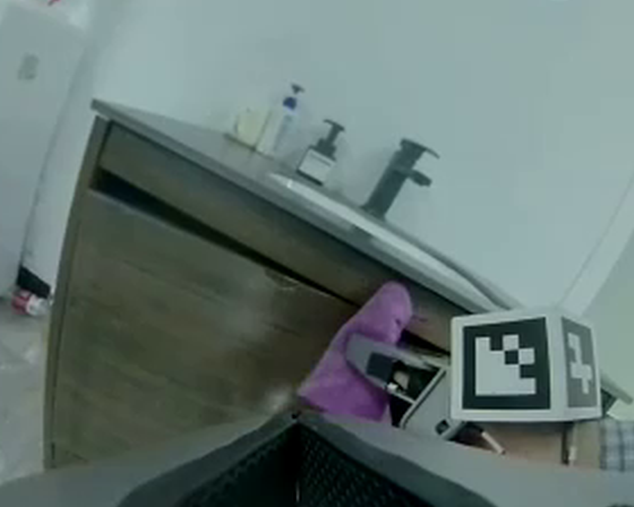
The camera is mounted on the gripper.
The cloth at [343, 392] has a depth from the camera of 31 cm.
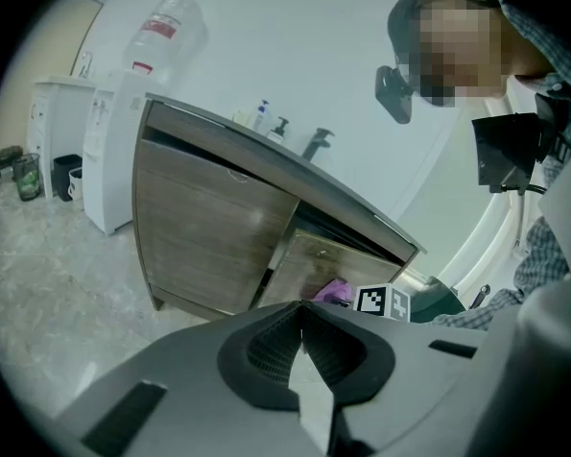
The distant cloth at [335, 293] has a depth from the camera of 34 cm.
